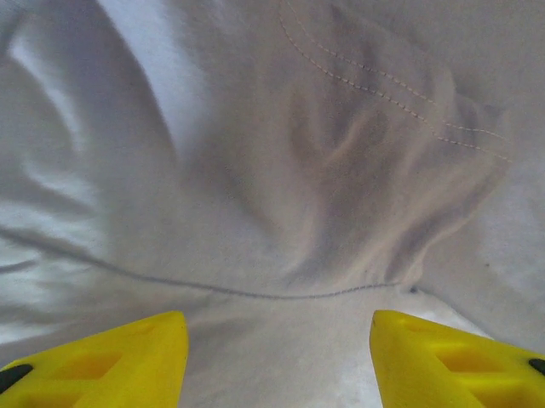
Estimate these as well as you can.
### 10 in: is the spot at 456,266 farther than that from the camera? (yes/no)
no

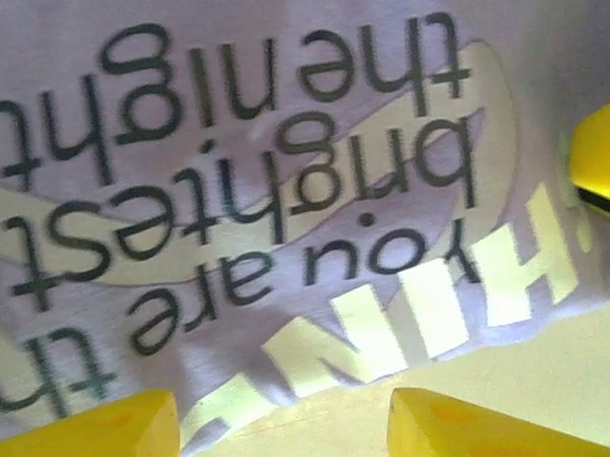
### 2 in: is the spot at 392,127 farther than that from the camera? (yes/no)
yes

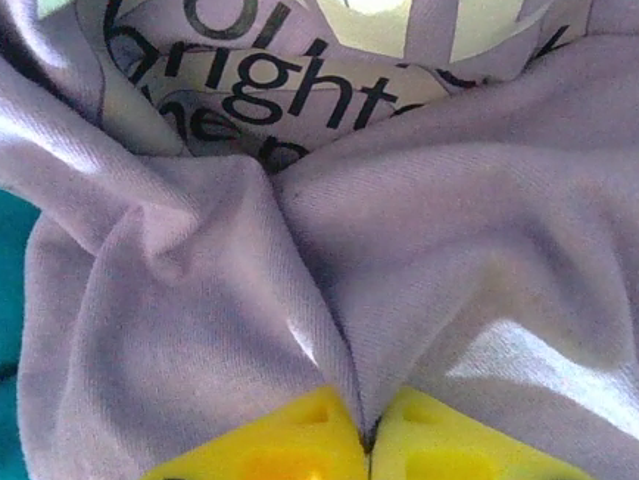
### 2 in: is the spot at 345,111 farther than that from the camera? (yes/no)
yes

